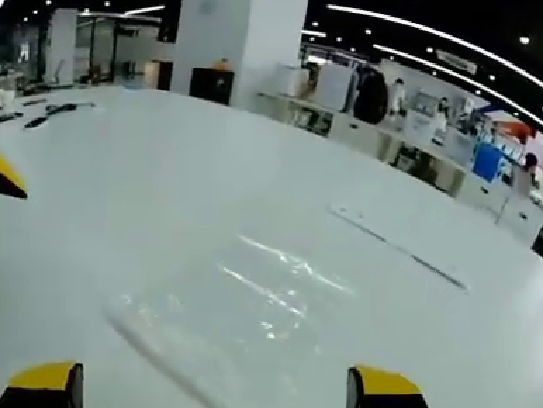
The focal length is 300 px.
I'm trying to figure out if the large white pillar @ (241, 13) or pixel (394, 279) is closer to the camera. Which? pixel (394, 279)
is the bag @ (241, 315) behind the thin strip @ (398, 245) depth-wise nope
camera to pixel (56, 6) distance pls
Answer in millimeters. 3895 mm
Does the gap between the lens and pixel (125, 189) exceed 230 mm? yep
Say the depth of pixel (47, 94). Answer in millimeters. 1161 mm
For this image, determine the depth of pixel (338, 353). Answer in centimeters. 25.4 cm
